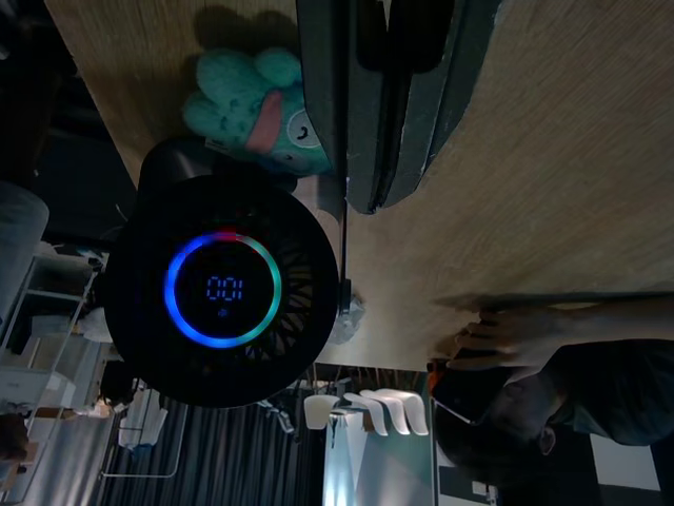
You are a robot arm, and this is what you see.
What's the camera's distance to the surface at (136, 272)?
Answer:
Depth: 0.259 m.
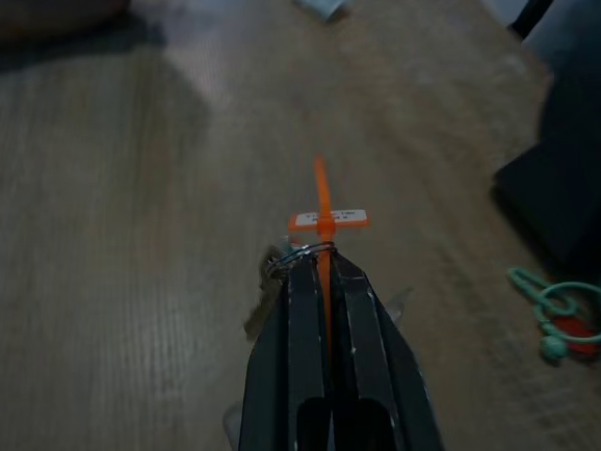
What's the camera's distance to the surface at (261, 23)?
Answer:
Depth: 0.409 m.
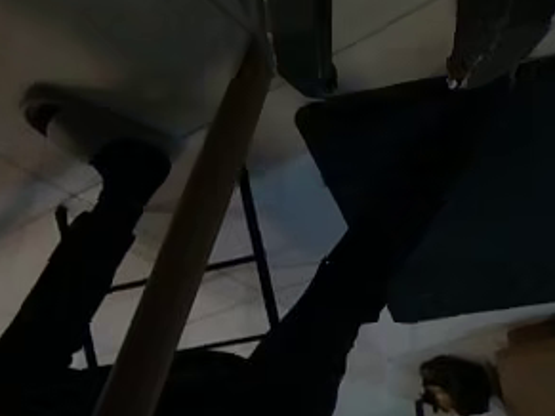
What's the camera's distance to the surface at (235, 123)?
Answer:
Depth: 0.834 m.
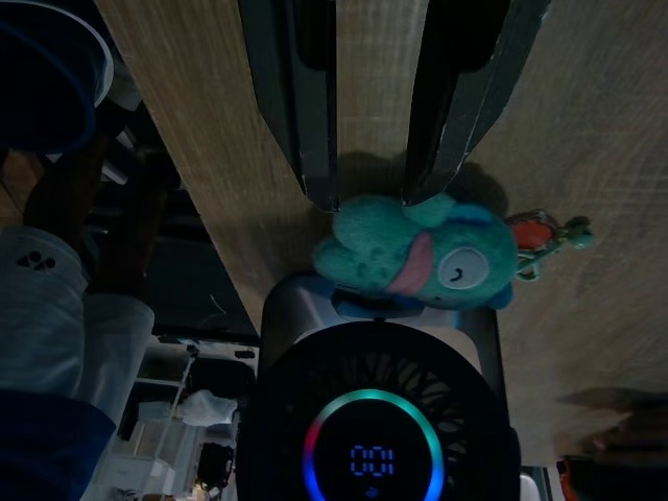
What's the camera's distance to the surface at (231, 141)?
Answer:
Depth: 0.189 m.
